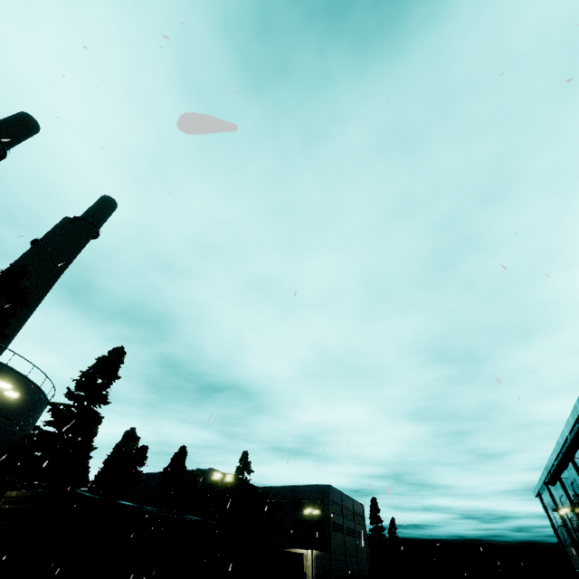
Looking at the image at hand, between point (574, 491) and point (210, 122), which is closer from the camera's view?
point (210, 122)

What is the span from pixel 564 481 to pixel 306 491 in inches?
1619

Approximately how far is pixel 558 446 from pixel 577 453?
2159mm

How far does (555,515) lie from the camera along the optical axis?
161 feet

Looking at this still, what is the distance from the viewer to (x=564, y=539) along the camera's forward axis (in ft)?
159

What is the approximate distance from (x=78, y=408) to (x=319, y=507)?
5026 cm

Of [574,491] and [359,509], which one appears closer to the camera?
[574,491]

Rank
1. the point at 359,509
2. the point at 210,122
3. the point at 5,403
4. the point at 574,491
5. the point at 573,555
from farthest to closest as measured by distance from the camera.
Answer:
the point at 359,509, the point at 573,555, the point at 574,491, the point at 5,403, the point at 210,122

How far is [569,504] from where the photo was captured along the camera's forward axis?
39156 mm

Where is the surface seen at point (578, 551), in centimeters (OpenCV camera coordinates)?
(4215, 3819, 4222)

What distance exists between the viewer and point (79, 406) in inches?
989

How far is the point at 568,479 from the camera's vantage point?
1507 inches

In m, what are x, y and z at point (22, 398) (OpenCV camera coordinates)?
(-22.39, 9.13, 24.25)

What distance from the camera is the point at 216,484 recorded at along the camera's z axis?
42.6m

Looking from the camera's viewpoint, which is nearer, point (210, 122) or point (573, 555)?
point (210, 122)

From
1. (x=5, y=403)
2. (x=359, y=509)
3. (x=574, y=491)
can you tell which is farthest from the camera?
(x=359, y=509)

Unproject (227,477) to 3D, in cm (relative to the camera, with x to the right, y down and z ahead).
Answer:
(-672, 2036, 3141)

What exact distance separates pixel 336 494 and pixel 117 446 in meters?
42.7

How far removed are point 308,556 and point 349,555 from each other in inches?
751

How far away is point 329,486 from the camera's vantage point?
56.6 m

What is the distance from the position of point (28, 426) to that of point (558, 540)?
80019mm

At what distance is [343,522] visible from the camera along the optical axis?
2282 inches

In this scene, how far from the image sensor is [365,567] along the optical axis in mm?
62094
